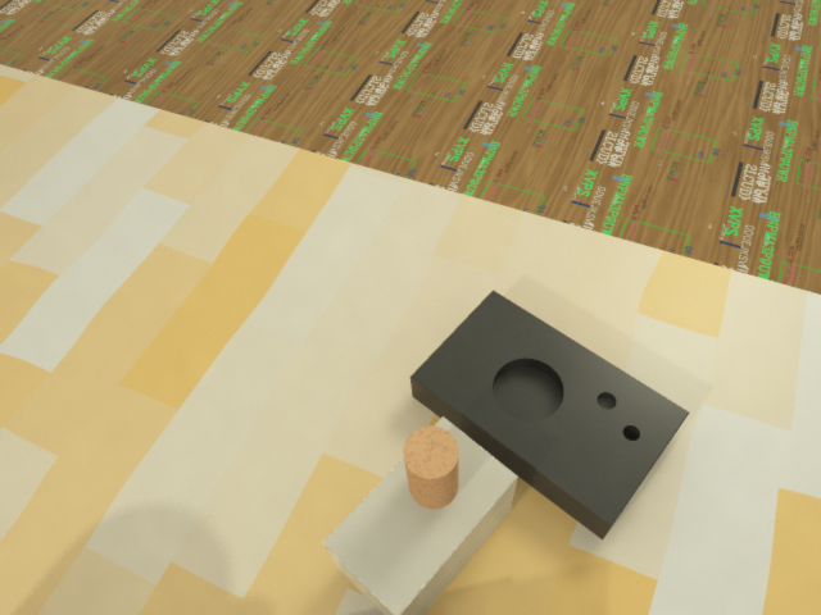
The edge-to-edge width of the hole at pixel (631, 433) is 7 mm.
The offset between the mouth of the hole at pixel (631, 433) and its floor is 10 mm.
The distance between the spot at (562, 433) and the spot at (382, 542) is 94 mm.
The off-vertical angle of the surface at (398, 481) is 90°.
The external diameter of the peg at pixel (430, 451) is 19 mm.
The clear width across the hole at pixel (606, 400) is 9 mm.
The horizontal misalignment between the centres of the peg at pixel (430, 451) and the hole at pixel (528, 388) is 68 mm.
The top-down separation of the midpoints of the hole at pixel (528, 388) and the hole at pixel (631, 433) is 48 mm.
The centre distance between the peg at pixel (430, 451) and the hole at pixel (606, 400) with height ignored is 90 mm.
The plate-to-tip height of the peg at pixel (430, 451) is 33 mm.
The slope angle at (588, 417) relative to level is 0°.
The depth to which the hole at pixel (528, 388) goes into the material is 9 mm.
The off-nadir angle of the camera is 35°.
